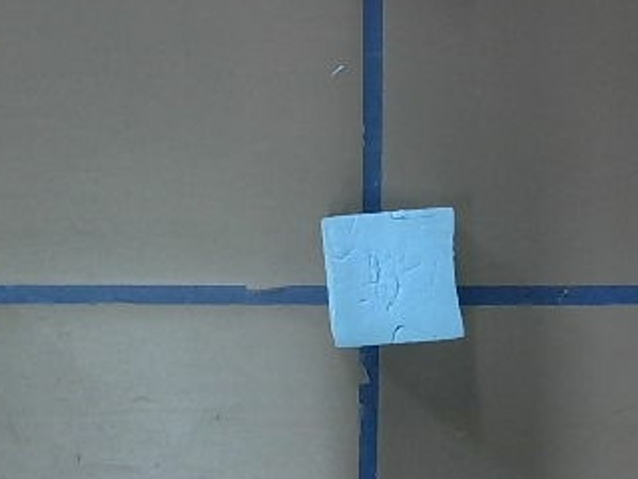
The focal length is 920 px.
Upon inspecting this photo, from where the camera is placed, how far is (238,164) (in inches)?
18.76

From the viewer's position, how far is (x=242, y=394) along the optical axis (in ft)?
1.574

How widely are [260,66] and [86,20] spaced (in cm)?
9.0

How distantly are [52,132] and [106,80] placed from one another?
38mm

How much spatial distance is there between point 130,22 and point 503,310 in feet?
0.786

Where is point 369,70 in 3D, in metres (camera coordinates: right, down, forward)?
(0.026, -0.085, 0.475)

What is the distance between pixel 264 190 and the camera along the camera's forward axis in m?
0.477

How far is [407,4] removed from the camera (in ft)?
1.554

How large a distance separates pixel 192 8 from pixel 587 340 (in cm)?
26.4

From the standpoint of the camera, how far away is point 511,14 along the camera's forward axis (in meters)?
0.474

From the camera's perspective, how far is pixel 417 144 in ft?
1.561

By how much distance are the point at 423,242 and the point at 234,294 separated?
0.113 m

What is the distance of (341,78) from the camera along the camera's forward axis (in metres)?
0.475

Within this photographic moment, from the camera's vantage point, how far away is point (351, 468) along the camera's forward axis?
0.480 m

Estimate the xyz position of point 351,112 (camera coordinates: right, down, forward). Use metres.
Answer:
(0.017, -0.064, 0.476)

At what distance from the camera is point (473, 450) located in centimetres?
48.0

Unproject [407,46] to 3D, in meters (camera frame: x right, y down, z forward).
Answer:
(0.045, -0.097, 0.474)

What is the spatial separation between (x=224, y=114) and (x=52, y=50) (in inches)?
3.60
